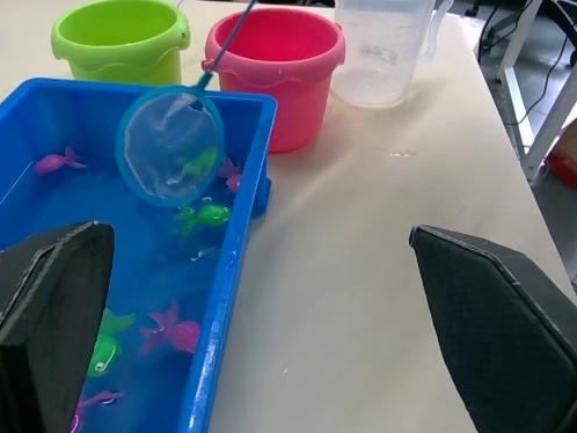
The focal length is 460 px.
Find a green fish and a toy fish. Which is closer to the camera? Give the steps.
Green fish: pixel (110, 352), depth ≈ 25.1 cm
Toy fish: pixel (51, 161), depth ≈ 36.8 cm
Depths: 25.1 < 36.8
Closer to the camera: green fish
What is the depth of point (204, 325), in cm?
20.3
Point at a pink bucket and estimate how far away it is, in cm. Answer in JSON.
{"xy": [296, 65], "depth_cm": 35.5}
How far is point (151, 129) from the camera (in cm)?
29.0
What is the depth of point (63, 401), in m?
0.069
